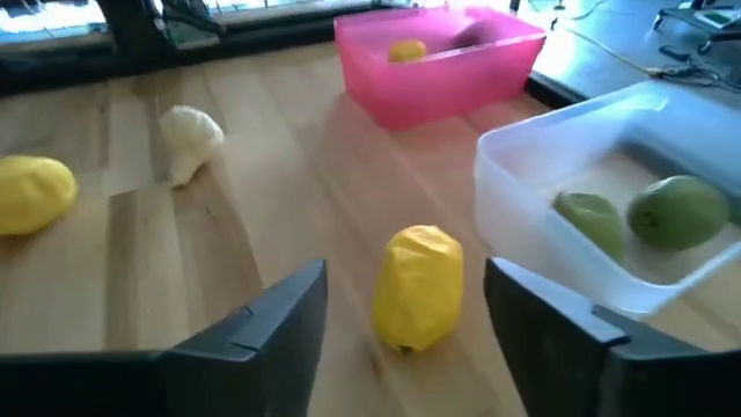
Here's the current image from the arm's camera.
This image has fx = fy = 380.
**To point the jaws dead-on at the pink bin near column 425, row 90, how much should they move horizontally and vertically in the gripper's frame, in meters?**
right by 0.031, up by 0.037

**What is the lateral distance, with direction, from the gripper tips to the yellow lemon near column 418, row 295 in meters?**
right by 0.009

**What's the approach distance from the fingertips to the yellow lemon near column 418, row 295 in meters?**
0.058

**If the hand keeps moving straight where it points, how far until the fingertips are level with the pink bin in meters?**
0.253

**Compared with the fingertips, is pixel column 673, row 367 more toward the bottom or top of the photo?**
bottom

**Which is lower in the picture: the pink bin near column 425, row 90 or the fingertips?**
the fingertips

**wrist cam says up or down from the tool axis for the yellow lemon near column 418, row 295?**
down

